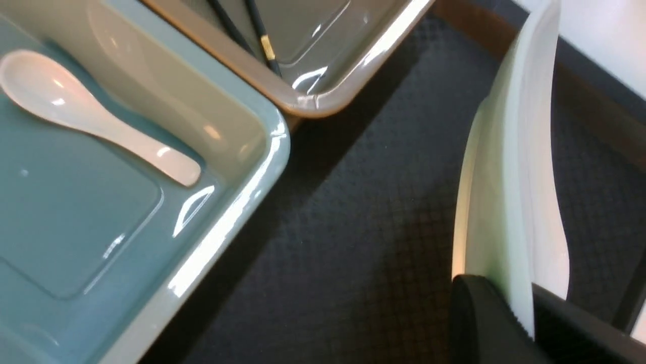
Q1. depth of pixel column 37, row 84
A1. About 12.8 in.

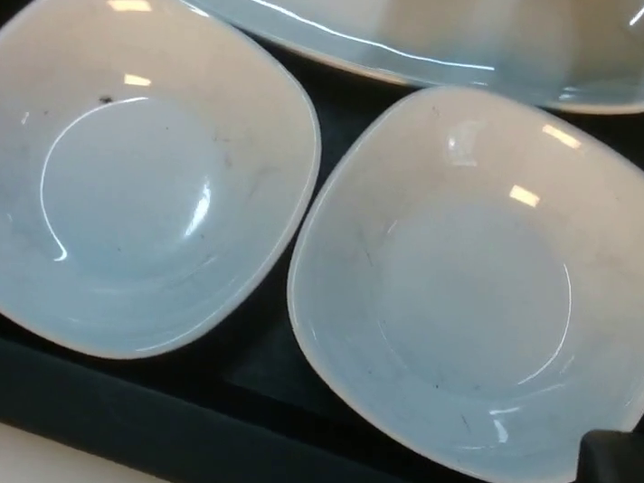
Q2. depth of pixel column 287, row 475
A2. About 9.9 in.

